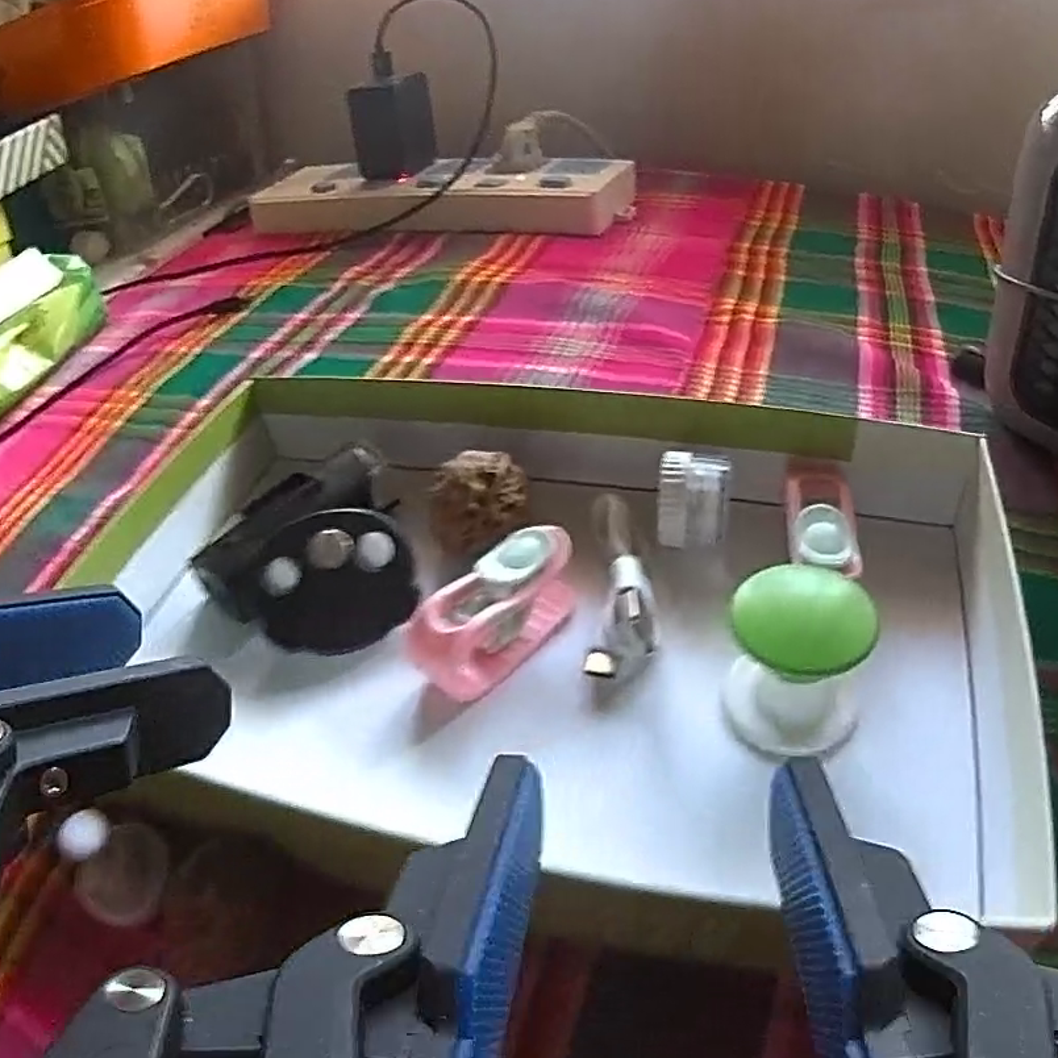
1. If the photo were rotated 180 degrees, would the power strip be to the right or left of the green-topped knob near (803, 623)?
Right.
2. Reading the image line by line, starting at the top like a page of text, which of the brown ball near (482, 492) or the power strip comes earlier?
The power strip.
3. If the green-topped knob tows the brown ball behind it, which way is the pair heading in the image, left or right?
Right.
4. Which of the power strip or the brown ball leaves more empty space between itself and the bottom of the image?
The power strip.
